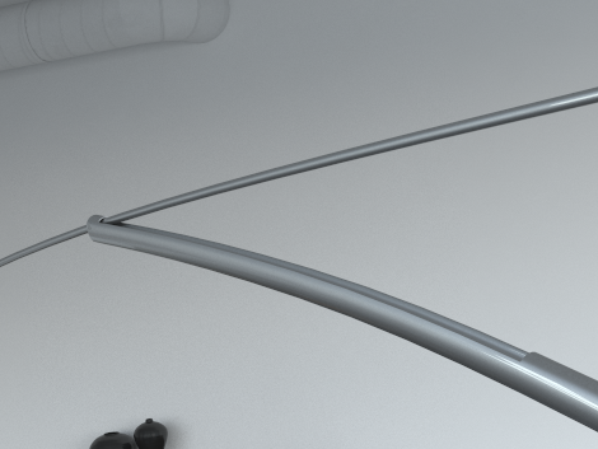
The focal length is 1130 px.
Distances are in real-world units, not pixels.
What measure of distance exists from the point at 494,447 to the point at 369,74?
1.83 m

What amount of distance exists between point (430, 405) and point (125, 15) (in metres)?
2.33

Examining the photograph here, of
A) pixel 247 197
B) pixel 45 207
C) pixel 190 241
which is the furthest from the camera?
pixel 45 207

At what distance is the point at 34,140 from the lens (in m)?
6.00

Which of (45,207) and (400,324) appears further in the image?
(45,207)

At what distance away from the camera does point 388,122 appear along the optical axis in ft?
17.5

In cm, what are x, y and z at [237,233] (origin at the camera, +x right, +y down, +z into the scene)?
(-31, 5, 562)

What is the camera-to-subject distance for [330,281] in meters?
0.94

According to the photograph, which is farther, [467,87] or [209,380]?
[209,380]

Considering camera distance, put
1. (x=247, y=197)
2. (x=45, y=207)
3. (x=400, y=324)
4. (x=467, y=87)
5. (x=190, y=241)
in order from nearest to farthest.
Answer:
1. (x=400, y=324)
2. (x=190, y=241)
3. (x=467, y=87)
4. (x=247, y=197)
5. (x=45, y=207)

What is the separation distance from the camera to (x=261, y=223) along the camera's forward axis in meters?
5.57

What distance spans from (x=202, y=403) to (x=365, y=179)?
1417mm

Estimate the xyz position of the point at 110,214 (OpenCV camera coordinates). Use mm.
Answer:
(-988, -53, 5855)

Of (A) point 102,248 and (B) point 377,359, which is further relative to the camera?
(A) point 102,248

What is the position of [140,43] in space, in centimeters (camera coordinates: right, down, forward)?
(-77, -88, 549)

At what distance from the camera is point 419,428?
5330 millimetres

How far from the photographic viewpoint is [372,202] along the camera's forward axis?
5383 millimetres

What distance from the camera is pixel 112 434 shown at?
222 inches

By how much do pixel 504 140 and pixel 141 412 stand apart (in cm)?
230

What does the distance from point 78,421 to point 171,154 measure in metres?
1.52

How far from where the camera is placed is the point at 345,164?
542cm

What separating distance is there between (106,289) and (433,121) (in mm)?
1919

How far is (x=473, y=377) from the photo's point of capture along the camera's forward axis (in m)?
5.24
